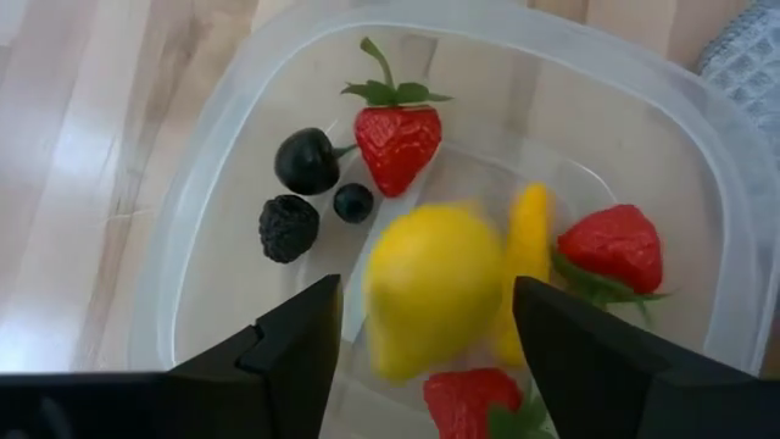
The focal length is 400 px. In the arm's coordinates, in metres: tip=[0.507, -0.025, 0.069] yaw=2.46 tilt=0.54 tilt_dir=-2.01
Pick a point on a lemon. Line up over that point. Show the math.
Lemon: pixel (433, 293)
Going straight down, the gripper lands at: (431, 291)
Error right in the picture: about 0.001 m
Error up in the picture: about -0.001 m
Picture right, in the arm's axes = (cos(yaw), sin(yaw)) = (cos(2.46), sin(2.46)) = (-0.777, 0.630)
Picture up, in the arm's axes = (-sin(yaw), cos(yaw)) = (-0.630, -0.777)
Move = error right * picture right + error up * picture up = 0.001 * (-0.777, 0.630) + (-0.001) * (-0.630, -0.777) = (0.000, 0.001) m
Goal = tip + move = (0.507, -0.025) + (0.000, 0.001) = (0.507, -0.024) m
Length of the move = sqrt(0.000^2 + 0.001^2) = 0.001 m
Lined up before the move (within 0.02 m)? 0.001 < 0.02, so yes
